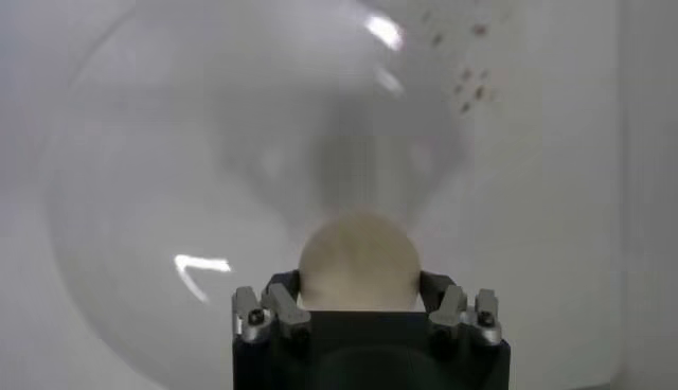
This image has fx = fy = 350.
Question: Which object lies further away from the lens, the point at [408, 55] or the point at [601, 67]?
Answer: Looks like the point at [601, 67].

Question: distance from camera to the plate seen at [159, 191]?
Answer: The depth is 264 mm.

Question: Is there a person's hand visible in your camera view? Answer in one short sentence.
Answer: No, there is no hand in view.

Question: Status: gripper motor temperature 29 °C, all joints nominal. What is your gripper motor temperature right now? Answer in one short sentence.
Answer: My gripper motor temperature is 29 °C.

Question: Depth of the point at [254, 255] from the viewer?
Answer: The camera is 281 mm from the point at [254, 255].

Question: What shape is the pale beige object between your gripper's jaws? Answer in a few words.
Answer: Rounded, like a ball or egg

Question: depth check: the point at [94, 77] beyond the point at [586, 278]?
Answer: no

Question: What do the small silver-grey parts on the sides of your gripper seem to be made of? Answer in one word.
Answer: Metal

